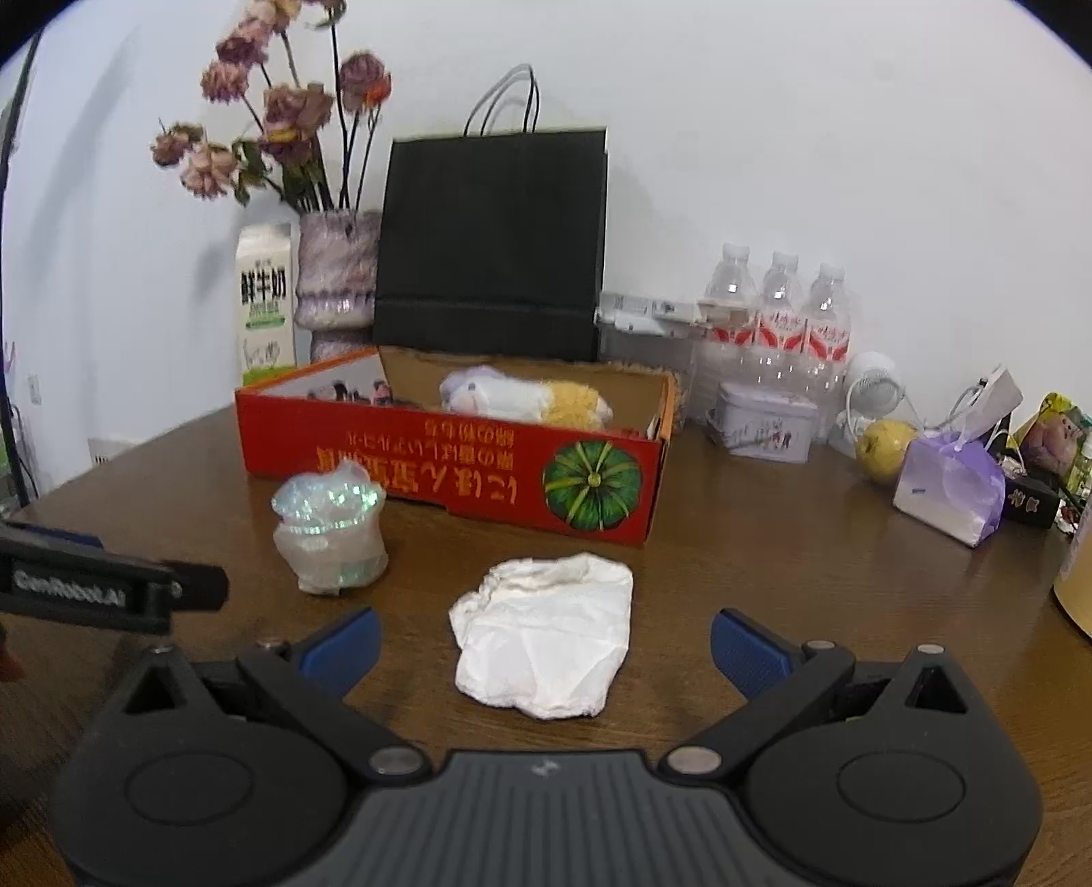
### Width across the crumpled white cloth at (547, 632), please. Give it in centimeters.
7.7 cm

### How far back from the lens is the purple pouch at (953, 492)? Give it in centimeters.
34.3 cm

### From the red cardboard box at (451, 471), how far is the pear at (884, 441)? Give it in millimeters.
414 mm

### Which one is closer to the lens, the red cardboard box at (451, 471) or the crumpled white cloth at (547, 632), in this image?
The crumpled white cloth

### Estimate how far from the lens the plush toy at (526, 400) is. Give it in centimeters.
35.5 cm

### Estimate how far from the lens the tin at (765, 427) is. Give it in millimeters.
485 mm

